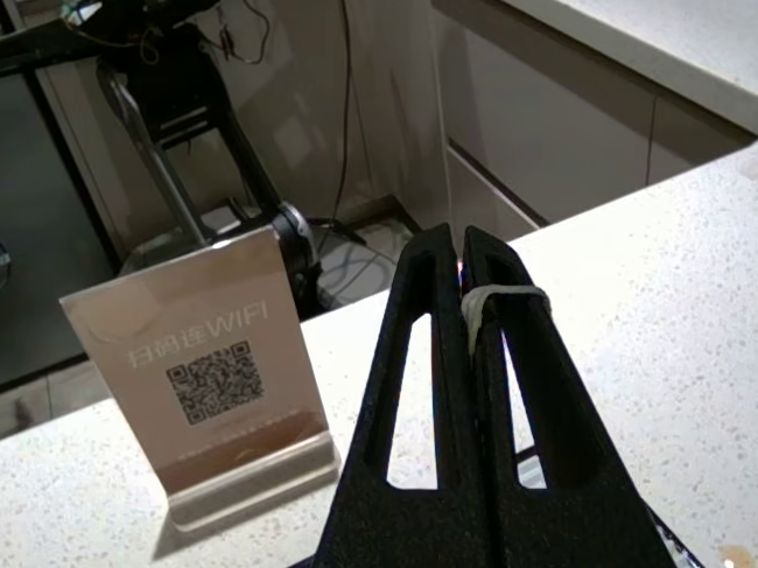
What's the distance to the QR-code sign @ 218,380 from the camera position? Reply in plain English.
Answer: The QR-code sign @ 218,380 appears at a camera distance of 0.405 meters.
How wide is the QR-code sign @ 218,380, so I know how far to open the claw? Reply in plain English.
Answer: To fit around the QR-code sign @ 218,380, the fingers should spread 0.044 meters.
